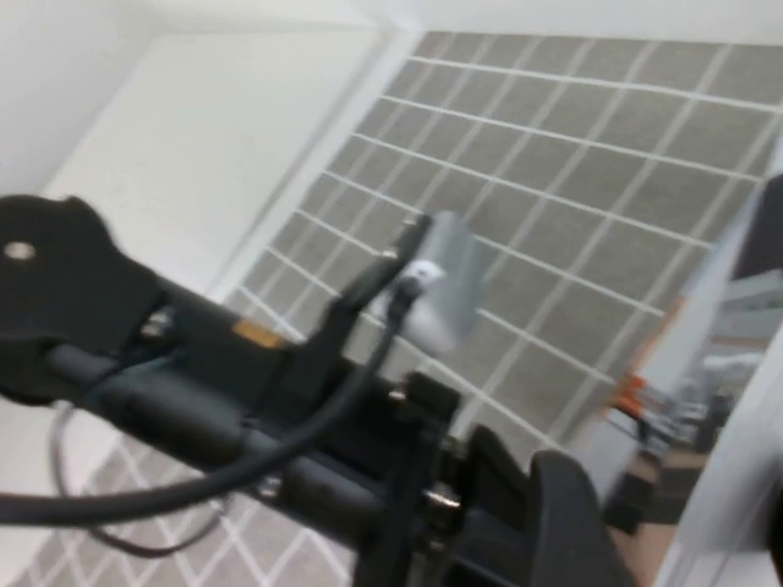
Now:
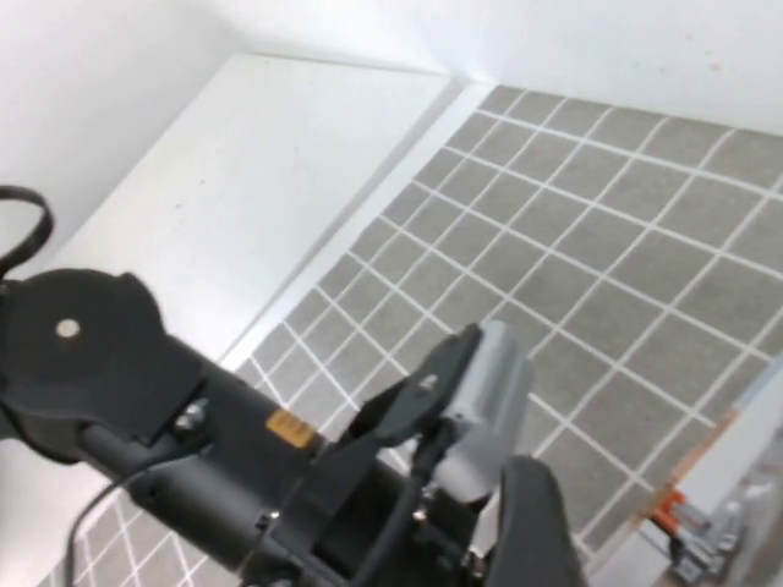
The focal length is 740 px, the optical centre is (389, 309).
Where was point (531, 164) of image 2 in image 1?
[467, 101]
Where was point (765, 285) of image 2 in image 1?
[699, 180]
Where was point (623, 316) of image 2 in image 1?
[569, 229]
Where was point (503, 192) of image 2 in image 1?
[442, 131]
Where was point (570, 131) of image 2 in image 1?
[501, 65]
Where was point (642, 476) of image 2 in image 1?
[604, 371]
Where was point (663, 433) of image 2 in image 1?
[617, 329]
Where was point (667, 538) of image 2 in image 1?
[633, 422]
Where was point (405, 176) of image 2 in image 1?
[345, 130]
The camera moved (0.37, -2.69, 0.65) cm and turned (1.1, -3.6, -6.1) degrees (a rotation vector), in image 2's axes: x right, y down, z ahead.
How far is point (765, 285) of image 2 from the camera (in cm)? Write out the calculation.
Match in image 1: (699, 180)
Lens distortion: small
Corrected for the turn = (699, 180) rotated by (-1.1, 3.6, 6.1) degrees = (766, 228)
Shift in y = 228 - 285 = -57 px
Pixels from centre = 228 - 309 = -81 px
Depth = (focal length · move down - pixels from centre · move ahead) / shift = (740 · (-2.69) - (-81) · 0.65) / (-57) = (-1990.6 - (-52.65)) / (-57) = -1937.95 / (-57) = 34.0 cm
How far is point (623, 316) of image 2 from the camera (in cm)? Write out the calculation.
Match in image 1: (569, 229)
Lens distortion: small
Corrected for the turn = (569, 229) rotated by (-1.1, 3.6, 6.1) degrees = (626, 264)
Shift in y = 264 - 316 = -52 px
Pixels from centre = 264 - 309 = -45 px
Depth = (focal length · move down - pixels from centre · move ahead) / shift = (740 · (-2.69) - (-45) · 0.65) / (-52) = (-1990.6 - (-29.25)) / (-52) = -1961.35 / (-52) = 37.7 cm
